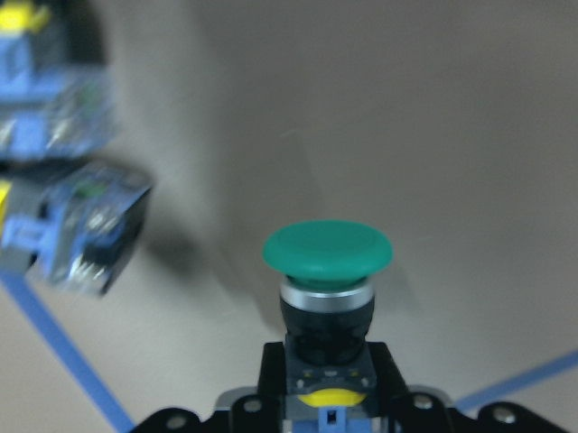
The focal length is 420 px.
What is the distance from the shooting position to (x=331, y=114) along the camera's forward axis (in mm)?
182

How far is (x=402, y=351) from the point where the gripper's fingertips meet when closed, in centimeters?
8.5

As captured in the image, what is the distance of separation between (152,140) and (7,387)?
0.481 feet

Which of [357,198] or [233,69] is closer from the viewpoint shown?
[233,69]

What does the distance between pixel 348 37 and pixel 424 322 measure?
0.15 meters

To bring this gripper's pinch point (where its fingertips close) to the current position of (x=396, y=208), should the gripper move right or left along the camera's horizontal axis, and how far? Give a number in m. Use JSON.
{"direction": "right", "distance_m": 0.037}

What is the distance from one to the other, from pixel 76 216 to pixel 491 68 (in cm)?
18.2

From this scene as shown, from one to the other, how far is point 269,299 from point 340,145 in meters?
0.08

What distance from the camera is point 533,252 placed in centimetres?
21.6

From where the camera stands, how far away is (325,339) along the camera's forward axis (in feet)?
0.42

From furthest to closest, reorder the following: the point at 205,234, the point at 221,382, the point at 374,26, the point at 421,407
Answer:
the point at 221,382 > the point at 205,234 > the point at 374,26 > the point at 421,407

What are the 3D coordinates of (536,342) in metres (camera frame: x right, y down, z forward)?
(0.139, 0.070, 0.236)

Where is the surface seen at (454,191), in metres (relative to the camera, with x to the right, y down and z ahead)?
(0.078, -0.013, 0.200)

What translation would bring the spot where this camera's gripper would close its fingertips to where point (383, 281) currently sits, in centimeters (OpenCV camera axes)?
(3.4, -2.5, 5.3)

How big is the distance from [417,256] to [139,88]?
15.0cm

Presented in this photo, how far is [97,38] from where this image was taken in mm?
164

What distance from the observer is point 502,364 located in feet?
0.78

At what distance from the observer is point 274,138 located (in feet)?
0.60

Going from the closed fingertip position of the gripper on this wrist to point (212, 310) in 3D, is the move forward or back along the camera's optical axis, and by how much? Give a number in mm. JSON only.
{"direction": "forward", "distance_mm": 43}

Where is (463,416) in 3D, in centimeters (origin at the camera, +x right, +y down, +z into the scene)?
(4.7, 5.4, 11.4)

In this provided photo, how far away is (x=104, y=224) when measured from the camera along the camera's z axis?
159 mm

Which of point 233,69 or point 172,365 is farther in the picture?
point 172,365

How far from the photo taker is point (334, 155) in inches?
7.40

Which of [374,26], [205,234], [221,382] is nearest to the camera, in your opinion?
[374,26]

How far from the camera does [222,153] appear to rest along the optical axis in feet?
0.60

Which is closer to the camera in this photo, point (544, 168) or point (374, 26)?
point (374, 26)

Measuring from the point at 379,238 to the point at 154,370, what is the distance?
0.14m
